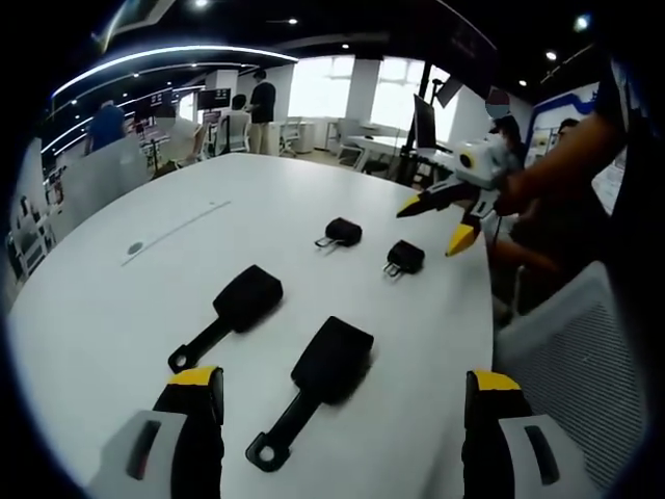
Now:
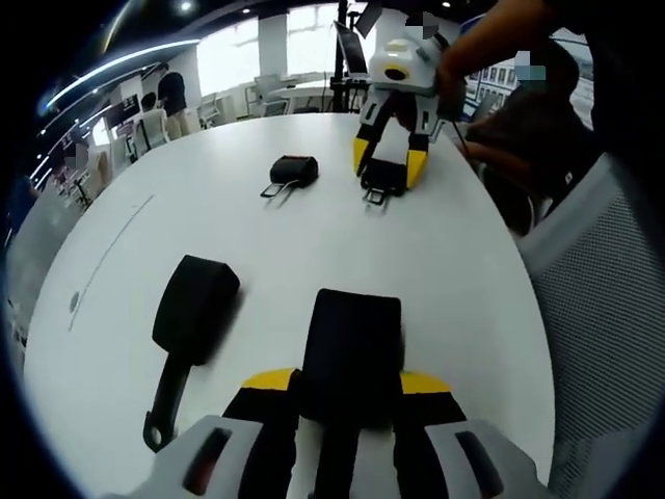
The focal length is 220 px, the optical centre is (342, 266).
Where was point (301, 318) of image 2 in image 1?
[314, 330]
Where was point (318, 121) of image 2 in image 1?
[381, 186]
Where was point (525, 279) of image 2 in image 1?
[487, 360]
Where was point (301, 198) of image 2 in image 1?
[343, 253]
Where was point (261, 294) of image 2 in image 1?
[294, 307]
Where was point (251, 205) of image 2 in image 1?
[305, 246]
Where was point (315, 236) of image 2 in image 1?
[342, 284]
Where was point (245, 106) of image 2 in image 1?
[324, 140]
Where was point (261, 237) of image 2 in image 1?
[306, 272]
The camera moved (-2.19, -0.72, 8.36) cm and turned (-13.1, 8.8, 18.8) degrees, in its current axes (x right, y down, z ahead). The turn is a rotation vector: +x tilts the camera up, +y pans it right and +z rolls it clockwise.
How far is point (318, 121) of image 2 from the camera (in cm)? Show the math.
In image 1: (381, 186)
Lens distortion: too large to triangulate
Depth ≈ 46.4 cm
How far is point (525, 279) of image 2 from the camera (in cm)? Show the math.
In image 1: (487, 360)
Lens distortion: too large to triangulate
Depth ≈ 16.4 cm
